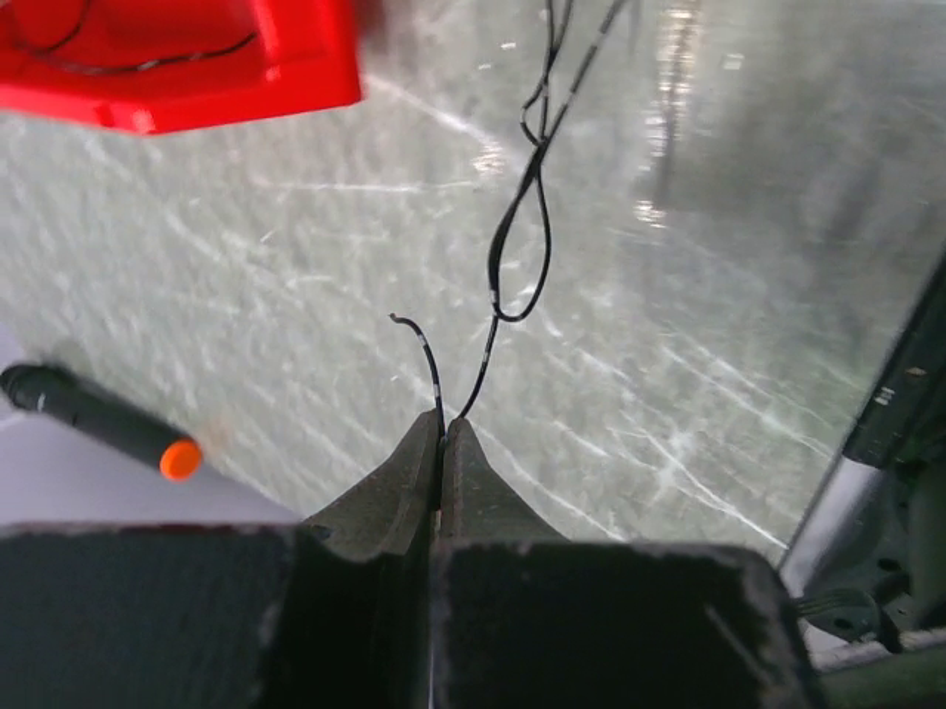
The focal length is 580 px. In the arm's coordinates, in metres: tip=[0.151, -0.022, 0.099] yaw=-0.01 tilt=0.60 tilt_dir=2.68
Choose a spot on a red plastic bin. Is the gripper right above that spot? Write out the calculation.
Red plastic bin: pixel (287, 59)
Spot straight below the gripper: (587, 282)
Offset right in the image: about -0.086 m
Offset up in the image: about 0.072 m
Image right, in the arm's axes = (cos(yaw), sin(yaw)) = (cos(-0.01), sin(-0.01)) = (1.000, -0.010)
Image up, in the arm's axes = (-sin(yaw), cos(yaw)) = (0.010, 1.000)
Move = offset right * image right + offset up * image up = -0.086 * (1.000, -0.010) + 0.072 * (0.010, 1.000) = (-0.085, 0.073) m
Target = tip + move = (0.151, -0.022) + (-0.085, 0.073) = (0.066, 0.051) m
Distance to move = sqrt((-0.085)^2 + 0.073^2) = 0.112 m
Lined up (within 0.02 m)? 0.112 >= 0.02, so no
